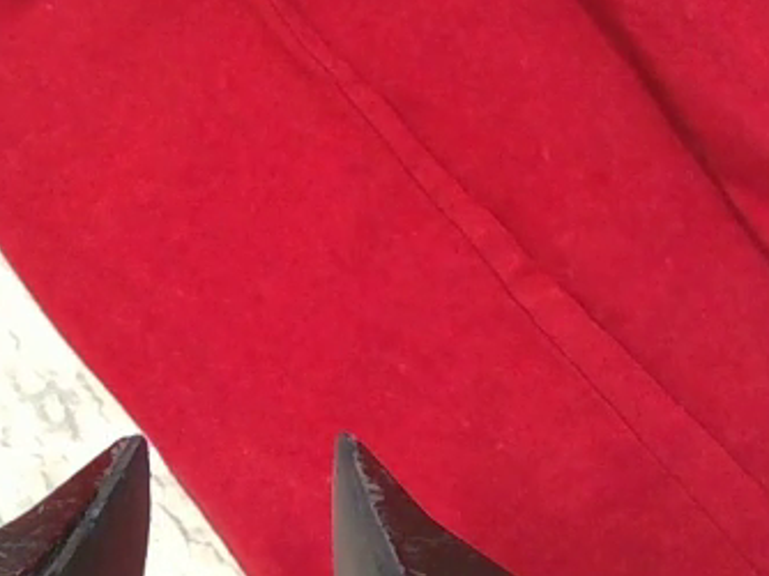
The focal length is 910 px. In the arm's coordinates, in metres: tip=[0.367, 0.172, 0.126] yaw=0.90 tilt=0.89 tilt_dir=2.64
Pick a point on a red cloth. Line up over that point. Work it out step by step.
Red cloth: pixel (523, 146)
Where the gripper would land: (336, 414)
Error right in the image ≈ 0.051 m
Error up in the image ≈ 0.072 m
Image right, in the arm's axes = (cos(yaw), sin(yaw)) = (cos(0.90), sin(0.90)) = (0.622, 0.783)
Image up, in the arm's axes = (-sin(yaw), cos(yaw)) = (-0.783, 0.622)
Move = error right * image right + error up * image up = 0.051 * (0.622, 0.783) + 0.072 * (-0.783, 0.622) = (-0.025, 0.085) m
Target = tip + move = (0.367, 0.172) + (-0.025, 0.085) = (0.342, 0.257) m
Length of the move = sqrt((-0.025)^2 + 0.085^2) = 0.089 m
Lined up before the move (within 0.02 m)? 0.089 >= 0.02, so no
